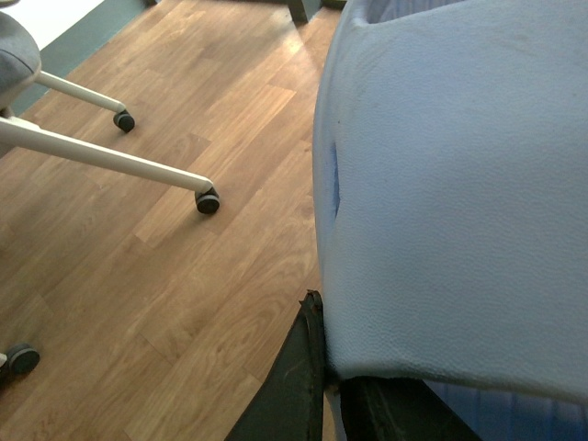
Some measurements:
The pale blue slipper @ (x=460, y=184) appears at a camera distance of 6cm.
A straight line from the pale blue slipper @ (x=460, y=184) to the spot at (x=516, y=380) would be 3cm long.
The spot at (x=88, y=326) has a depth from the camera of 70cm.
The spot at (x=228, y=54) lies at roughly 111cm from the camera.
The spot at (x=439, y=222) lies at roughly 6cm from the camera.
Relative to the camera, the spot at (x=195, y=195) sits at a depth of 75cm.
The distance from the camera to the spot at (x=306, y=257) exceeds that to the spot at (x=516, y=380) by 59cm.
